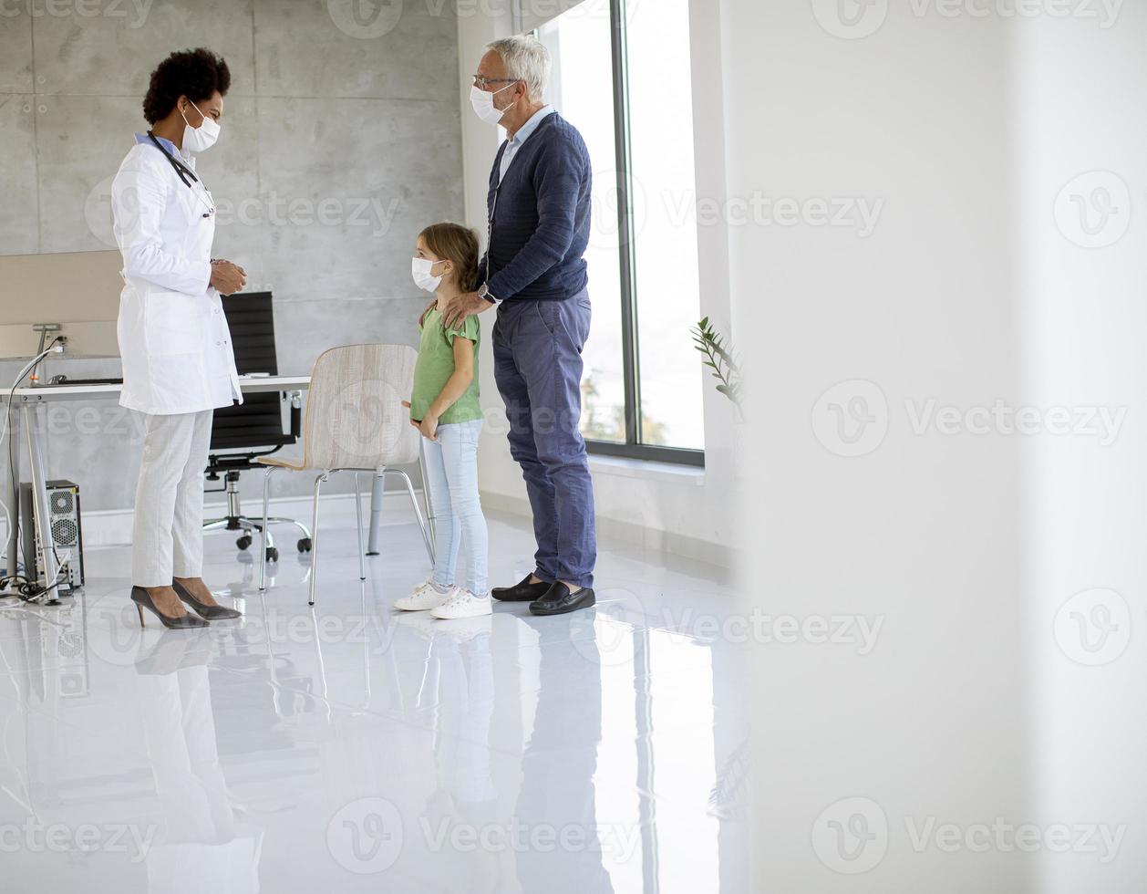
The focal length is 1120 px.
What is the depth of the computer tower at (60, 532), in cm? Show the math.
Edges: (55, 479), (61, 591)
True span ≈ 38.1 cm
Apparent span = √((61 − 55)² + (591 − 479)²) = 112 px
Distance from the camera = focal length × true span / apparent span = 1120 × 38.1 / 112 = 381.0 cm
